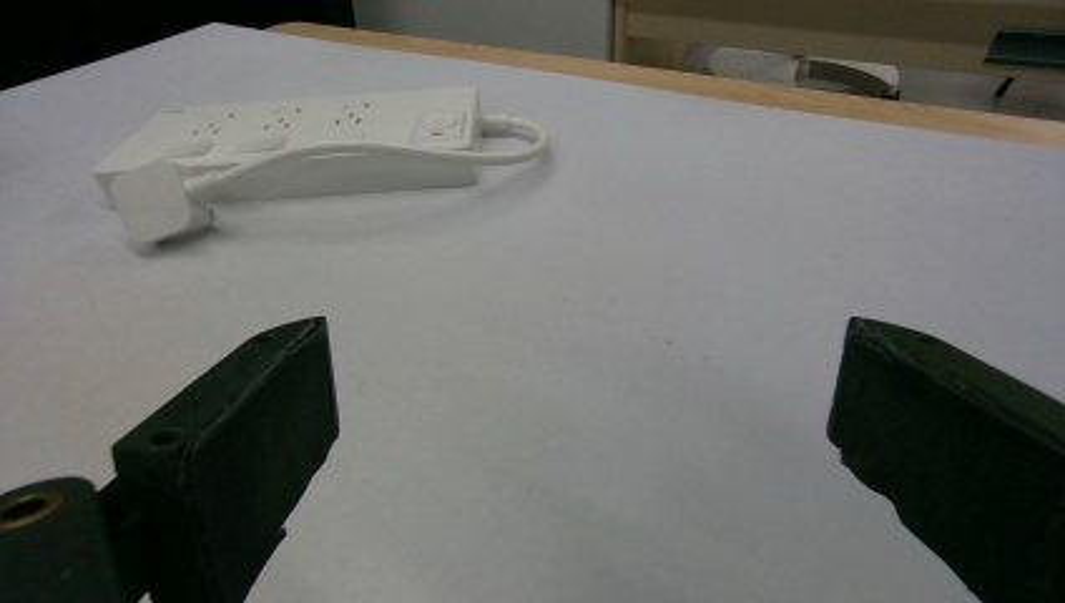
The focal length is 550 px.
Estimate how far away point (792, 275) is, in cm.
23.4
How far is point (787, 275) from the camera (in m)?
0.234
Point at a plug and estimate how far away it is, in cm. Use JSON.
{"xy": [156, 202], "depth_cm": 26.8}
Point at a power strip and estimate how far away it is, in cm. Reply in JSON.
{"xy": [302, 144], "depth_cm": 28.8}
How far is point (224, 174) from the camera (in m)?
0.267
